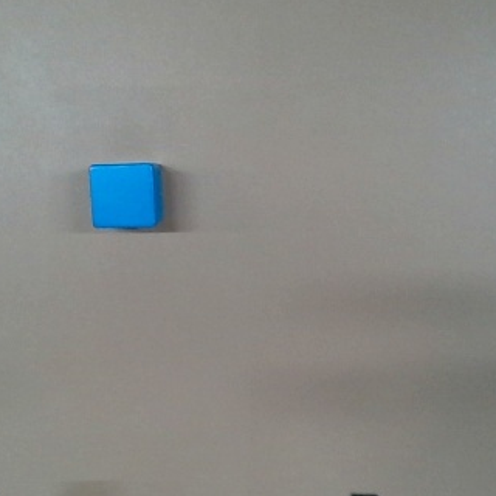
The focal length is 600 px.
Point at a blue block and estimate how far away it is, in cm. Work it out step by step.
Pixel: (126, 196)
Edge pixels: (90, 196), (163, 196)
Apparent span = 163 − 90 = 73 px
True span ≈ 5.6 cm
Depth = focal length × true span ÷ apparent span = 600 × 5.6 ÷ 73 = 46.0 cm
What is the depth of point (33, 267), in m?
0.529
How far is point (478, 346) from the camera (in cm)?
53.4
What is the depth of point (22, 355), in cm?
54.6
